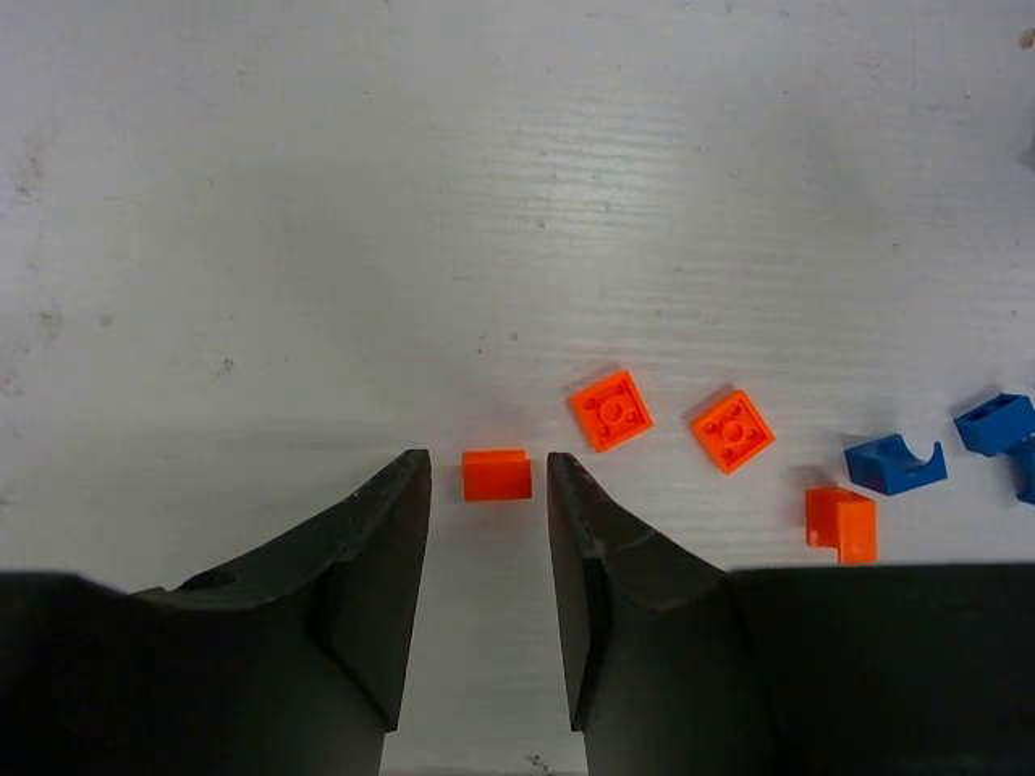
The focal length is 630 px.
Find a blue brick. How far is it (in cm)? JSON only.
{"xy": [996, 424], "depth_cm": 16.1}
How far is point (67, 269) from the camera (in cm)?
15.1
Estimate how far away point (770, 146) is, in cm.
15.9
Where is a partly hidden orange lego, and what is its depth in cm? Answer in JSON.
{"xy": [838, 516], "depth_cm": 15.4}
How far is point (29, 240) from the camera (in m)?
0.15
